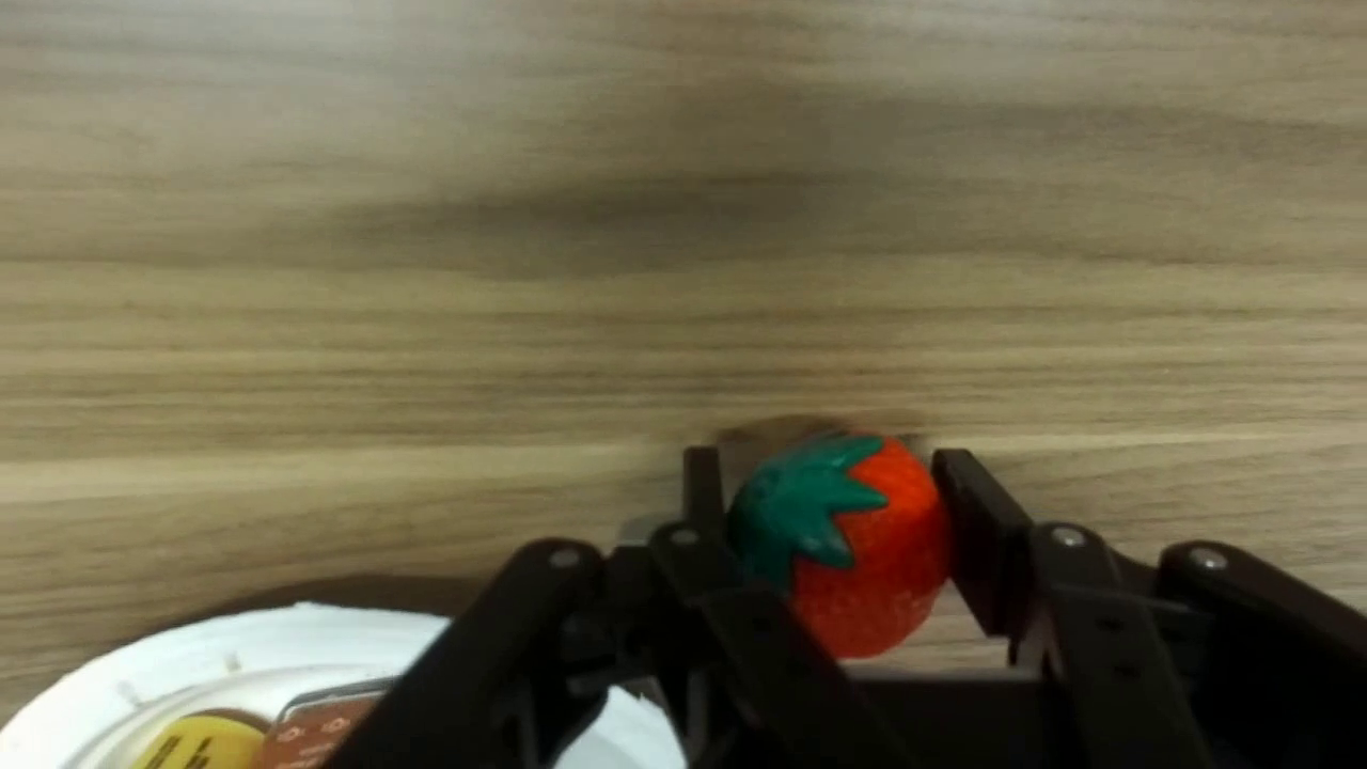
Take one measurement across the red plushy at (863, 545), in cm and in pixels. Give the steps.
Real size ≈ 4.1 cm
Opposite edges: (770, 457), (931, 609)
Apparent size = √((931 − 770)² + (609 − 457)²) = 221 px
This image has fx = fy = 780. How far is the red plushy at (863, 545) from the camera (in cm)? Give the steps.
Depth = focal length × real size / apparent size = 780 × 4.1 / 221 = 14.5 cm
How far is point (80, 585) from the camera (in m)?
0.189
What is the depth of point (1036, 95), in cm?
15.1
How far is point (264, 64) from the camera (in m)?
0.144
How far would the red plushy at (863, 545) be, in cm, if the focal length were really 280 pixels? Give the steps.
Depth = focal length × real size / apparent size = 280 × 4.1 / 221 = 5.2 cm
